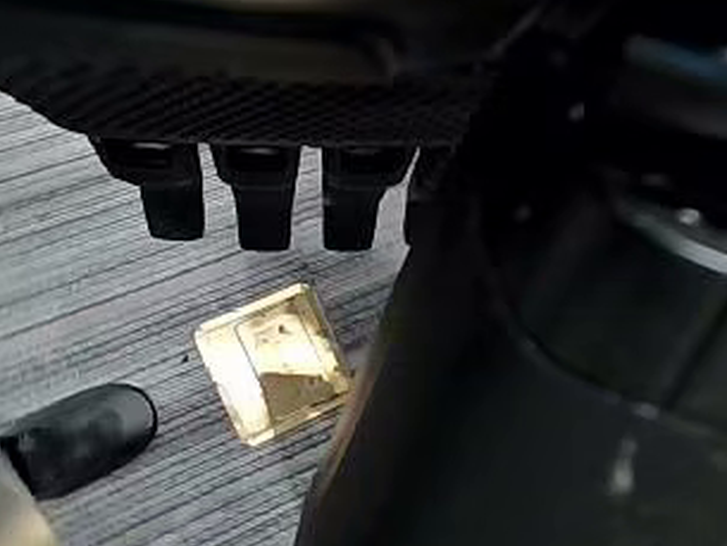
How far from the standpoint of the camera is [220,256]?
63.0 centimetres

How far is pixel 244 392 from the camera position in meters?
0.610

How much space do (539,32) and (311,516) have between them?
43mm

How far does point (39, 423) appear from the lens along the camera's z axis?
1.729 feet

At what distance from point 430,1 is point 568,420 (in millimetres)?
30

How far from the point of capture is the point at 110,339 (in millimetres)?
583

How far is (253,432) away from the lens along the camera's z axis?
1.986ft

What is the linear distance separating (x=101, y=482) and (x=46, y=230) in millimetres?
212

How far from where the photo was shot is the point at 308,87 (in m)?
0.072

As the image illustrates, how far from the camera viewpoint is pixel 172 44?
5.7 centimetres

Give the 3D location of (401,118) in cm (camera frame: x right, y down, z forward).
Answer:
(0.4, -1.6, 7.9)

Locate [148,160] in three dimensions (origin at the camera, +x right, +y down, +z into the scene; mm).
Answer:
(-37, -19, 125)

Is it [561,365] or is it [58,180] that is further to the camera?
[58,180]

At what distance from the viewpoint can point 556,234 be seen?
0.045 metres

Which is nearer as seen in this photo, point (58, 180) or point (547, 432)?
point (547, 432)

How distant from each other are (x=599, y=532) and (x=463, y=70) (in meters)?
0.037

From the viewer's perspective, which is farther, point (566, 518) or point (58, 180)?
point (58, 180)

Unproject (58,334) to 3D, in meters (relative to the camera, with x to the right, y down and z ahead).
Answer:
(-0.248, 0.051, 0.570)

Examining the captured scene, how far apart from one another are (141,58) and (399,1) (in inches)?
0.89

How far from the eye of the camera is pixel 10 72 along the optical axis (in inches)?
2.63
